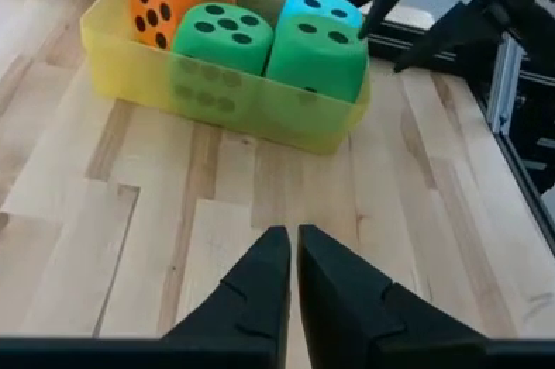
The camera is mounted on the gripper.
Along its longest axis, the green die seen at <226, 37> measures 10cm.
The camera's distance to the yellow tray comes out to 39cm.
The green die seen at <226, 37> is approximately 7cm in width.
